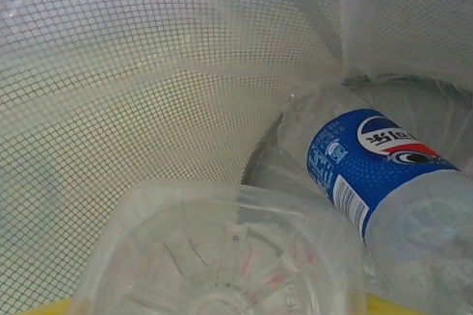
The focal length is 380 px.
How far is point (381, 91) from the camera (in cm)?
29.4
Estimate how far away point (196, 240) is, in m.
0.091
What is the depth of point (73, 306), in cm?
8.0
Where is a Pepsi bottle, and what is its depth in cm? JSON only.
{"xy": [372, 166], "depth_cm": 19.7}
